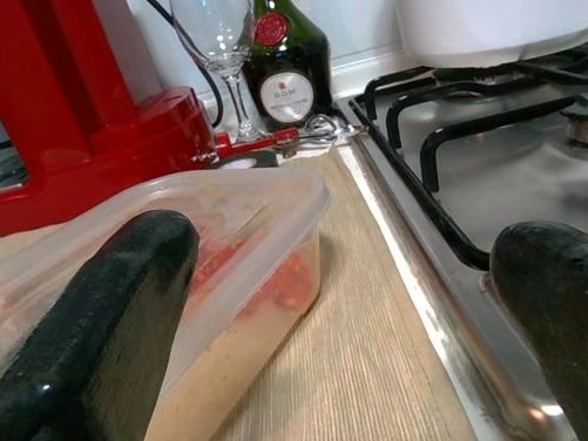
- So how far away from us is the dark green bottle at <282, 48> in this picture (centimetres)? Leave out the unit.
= 47.6
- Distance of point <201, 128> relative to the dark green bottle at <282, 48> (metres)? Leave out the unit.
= 0.117
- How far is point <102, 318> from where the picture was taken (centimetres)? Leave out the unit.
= 6.5
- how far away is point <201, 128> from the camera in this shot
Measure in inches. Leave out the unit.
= 19.3
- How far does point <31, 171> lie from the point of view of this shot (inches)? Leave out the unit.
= 16.9
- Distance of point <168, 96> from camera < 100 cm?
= Yes.
